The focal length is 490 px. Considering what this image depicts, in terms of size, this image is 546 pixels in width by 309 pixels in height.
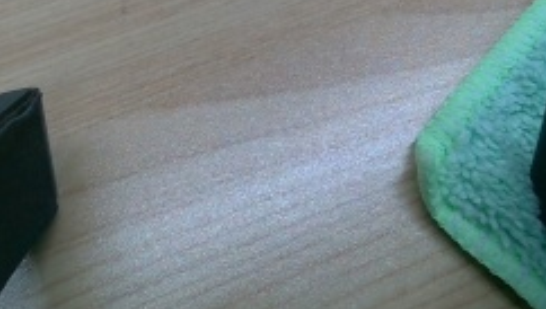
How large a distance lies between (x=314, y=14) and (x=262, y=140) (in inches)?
1.31

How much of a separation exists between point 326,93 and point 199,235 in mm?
39

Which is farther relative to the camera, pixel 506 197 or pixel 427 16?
pixel 427 16

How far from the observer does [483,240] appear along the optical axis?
8.6 cm

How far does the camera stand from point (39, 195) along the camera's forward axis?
0.08 m

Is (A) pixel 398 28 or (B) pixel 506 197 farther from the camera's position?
(A) pixel 398 28

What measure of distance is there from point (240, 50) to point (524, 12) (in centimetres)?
6.5

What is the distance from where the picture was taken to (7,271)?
0.07 m

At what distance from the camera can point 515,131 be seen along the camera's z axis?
9.2 centimetres

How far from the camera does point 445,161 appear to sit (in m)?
0.09

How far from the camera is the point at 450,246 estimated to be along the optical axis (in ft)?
0.31

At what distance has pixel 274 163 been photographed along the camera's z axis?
3.88 inches

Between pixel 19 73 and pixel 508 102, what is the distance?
0.328 feet

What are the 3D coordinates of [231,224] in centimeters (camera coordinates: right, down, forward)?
(-0.8, 1.3, 9.4)

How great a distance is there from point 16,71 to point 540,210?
0.11 meters

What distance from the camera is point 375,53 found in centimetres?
10.8

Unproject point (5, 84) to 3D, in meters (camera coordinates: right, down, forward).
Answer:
(-0.057, -0.015, 0.101)

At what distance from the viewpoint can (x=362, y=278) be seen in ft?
0.30

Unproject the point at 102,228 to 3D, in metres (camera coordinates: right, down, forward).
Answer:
(-0.032, 0.014, 0.093)

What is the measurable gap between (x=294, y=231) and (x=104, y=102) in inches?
1.86
